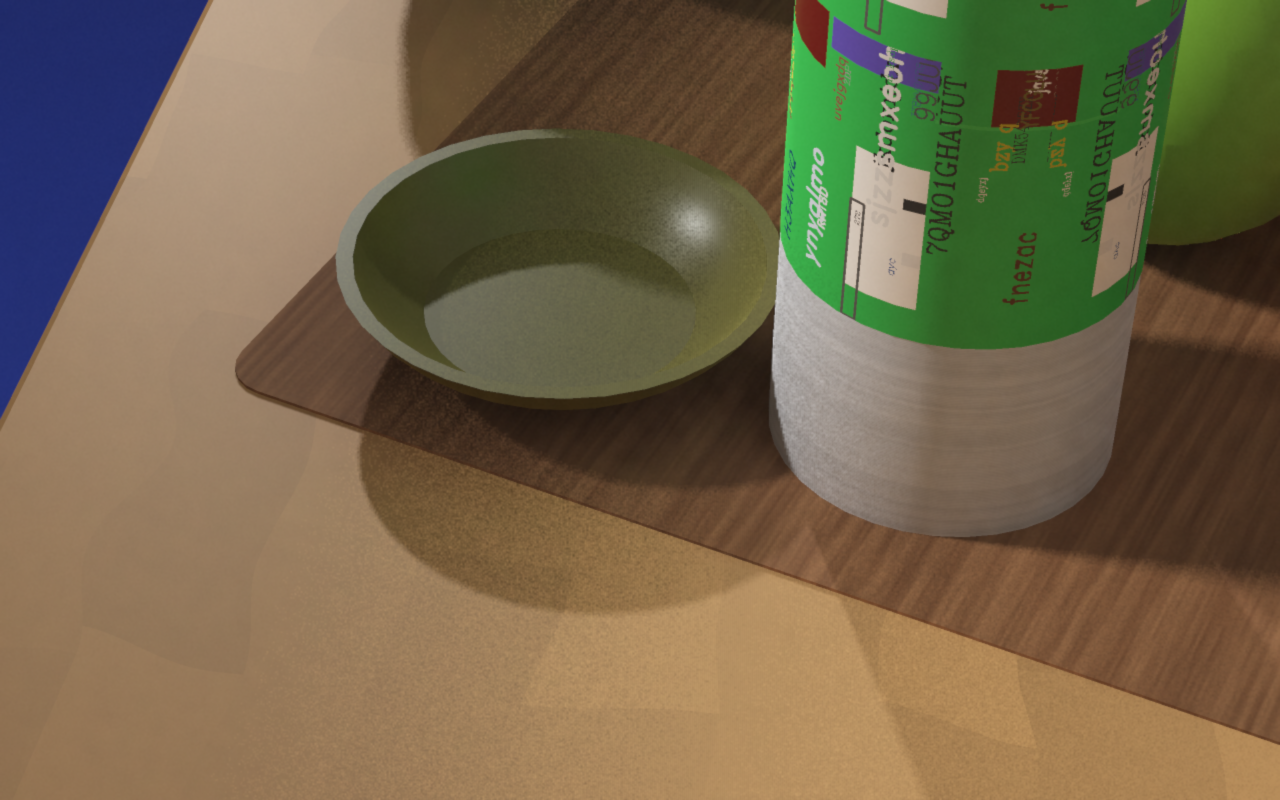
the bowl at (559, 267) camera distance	54.1 centimetres
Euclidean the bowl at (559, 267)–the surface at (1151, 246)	11.2 centimetres
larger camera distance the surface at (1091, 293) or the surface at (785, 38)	the surface at (785, 38)
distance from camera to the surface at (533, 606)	47.9 centimetres
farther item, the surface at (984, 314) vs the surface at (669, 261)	the surface at (669, 261)
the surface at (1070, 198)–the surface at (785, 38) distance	16.8 centimetres
